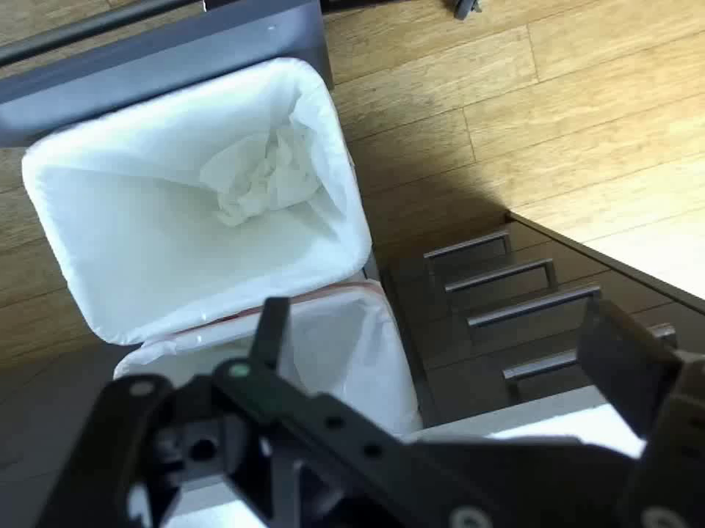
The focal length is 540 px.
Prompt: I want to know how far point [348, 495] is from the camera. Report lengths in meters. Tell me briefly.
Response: The distance from the camera to point [348, 495] is 0.08 meters.

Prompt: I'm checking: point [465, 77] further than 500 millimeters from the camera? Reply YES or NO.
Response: YES

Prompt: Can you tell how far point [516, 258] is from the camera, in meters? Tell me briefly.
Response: Point [516, 258] has a depth from the camera of 0.99 meters.

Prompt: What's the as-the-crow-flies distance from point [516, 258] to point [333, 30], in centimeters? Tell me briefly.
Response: The vector from point [516, 258] to point [333, 30] has a length of 68 centimeters.

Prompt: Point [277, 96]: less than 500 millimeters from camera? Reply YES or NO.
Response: NO

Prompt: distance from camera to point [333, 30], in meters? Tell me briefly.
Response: Along the camera's viewing axis, point [333, 30] is 1.25 meters out.

